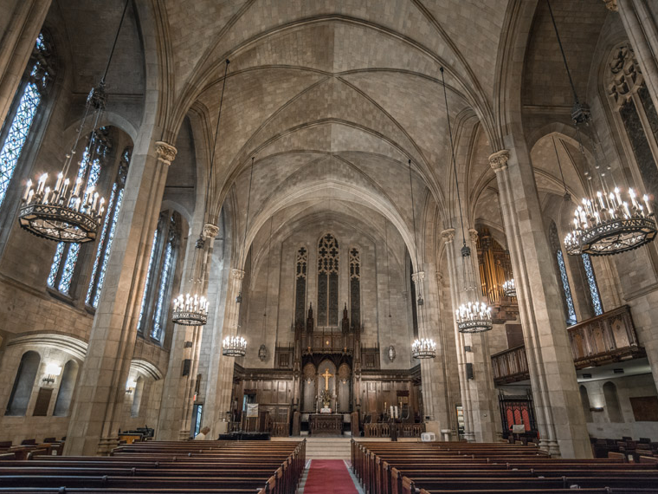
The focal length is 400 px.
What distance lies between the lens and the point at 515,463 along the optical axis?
6.23 m

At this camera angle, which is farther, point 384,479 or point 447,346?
point 447,346

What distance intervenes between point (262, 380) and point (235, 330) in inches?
266

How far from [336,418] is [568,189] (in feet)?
54.8

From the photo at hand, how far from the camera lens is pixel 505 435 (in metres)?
19.3

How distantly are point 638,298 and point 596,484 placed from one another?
8.78 meters

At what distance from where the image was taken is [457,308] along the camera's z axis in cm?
1493

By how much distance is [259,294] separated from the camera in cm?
2832

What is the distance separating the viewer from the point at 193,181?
59.0 feet

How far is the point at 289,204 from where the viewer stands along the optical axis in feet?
82.4

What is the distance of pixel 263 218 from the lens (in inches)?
901

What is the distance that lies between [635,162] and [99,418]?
47.4 feet

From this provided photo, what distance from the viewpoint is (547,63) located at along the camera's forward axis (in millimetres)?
12019

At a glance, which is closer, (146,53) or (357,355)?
(146,53)

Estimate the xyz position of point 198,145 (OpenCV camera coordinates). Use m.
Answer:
(-5.06, -3.95, 15.57)

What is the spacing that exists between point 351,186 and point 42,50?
15250 mm

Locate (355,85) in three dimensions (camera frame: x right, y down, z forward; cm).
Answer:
(110, -674, 1670)

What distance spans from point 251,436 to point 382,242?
56.0 feet

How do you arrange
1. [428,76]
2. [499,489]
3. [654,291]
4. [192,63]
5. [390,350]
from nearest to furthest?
[499,489] → [654,291] → [192,63] → [428,76] → [390,350]

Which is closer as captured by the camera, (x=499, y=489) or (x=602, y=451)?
(x=499, y=489)

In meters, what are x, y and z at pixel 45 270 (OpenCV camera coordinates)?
(-8.41, 0.71, 11.92)

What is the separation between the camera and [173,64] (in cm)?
1168

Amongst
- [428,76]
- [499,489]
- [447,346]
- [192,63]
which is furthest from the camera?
[447,346]
